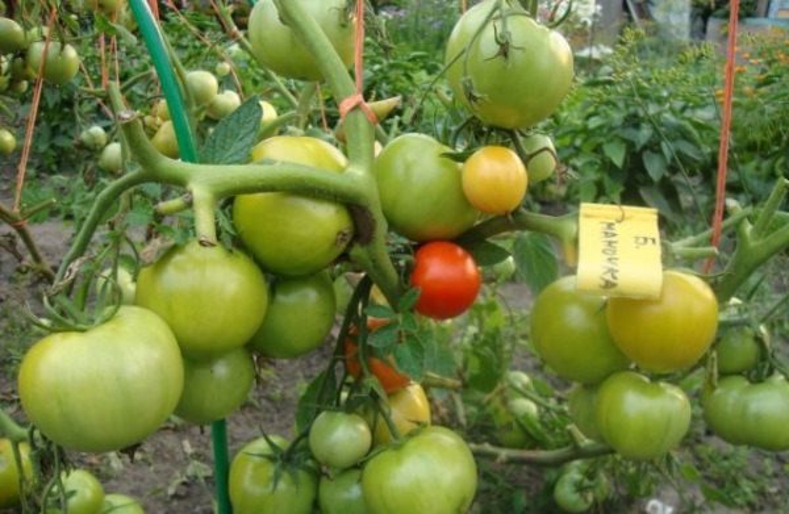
In reality, the red ripe tomato at (x=445, y=280) is 3.9 centimeters wide.
Straight-line distance, the unripe green tomato at (x=54, y=61) to the yellow plastic label at (x=620, y=251): 70.0 centimeters.
From the image, the width of the unripe green tomato at (x=54, y=61) is estimated at 5.1 centimeters.
Comparing the unripe green tomato at (x=54, y=61) with the red ripe tomato at (x=445, y=280), the object at greater depth is the unripe green tomato.
For the yellow-orange tomato at (x=666, y=324), the width is 5.8 centimeters.
